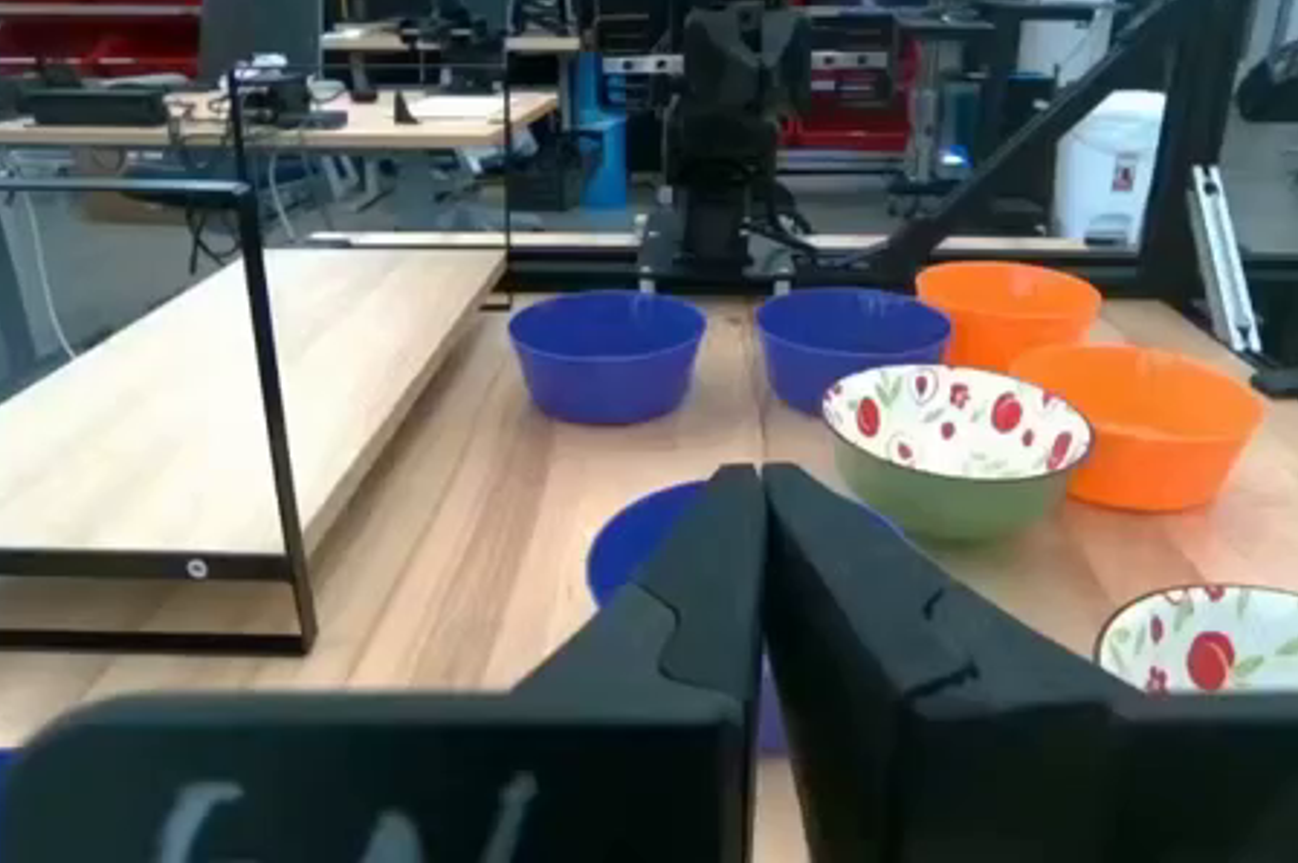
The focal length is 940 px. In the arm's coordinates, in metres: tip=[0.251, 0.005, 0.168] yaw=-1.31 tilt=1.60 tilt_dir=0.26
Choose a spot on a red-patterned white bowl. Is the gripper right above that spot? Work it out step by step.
Red-patterned white bowl: at (1203, 635)
Going straight down, the gripper lands: below the image
Gap right in the image ≈ 0.164 m
Gap up in the image ≈ 0.163 m
Image right, in the arm's axes = (cos(yaw), sin(yaw)) = (cos(-1.31), sin(-1.31)) = (0.258, -0.966)
Image up, in the arm's axes = (-sin(yaw), cos(yaw)) = (0.966, 0.258)
Move = gap right × image right + gap up × image up = 0.164 × (0.258, -0.966) + 0.163 × (0.966, 0.258) = (0.200, -0.116) m
Goal = tip + move = (0.251, 0.005) + (0.200, -0.116) = (0.451, -0.111) m
Length of the move = √(0.200² + (-0.116)²) = 0.231 m
Lined up (within 0.02 m)? 0.231 ≥ 0.02, so no
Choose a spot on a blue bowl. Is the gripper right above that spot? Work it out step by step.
Blue bowl: at (618, 380)
Going straight down, the gripper lands: below the image
Gap right in the image ≈ -0.043 m
Gap up in the image ≈ 0.398 m
Image right, in the arm's axes = (cos(yaw), sin(yaw)) = (cos(-1.31), sin(-1.31)) = (0.258, -0.966)
Image up, in the arm's axes = (-sin(yaw), cos(yaw)) = (0.966, 0.258)
Move = gap right × image right + gap up × image up = -0.043 × (0.258, -0.966) + 0.398 × (0.966, 0.258) = (0.373, 0.144) m
Goal = tip + move = (0.251, 0.005) + (0.373, 0.144) = (0.624, 0.149) m
Length of the move = √(0.373² + 0.144²) = 0.400 m
Lined up (within 0.02 m)? 0.400 ≥ 0.02, so no
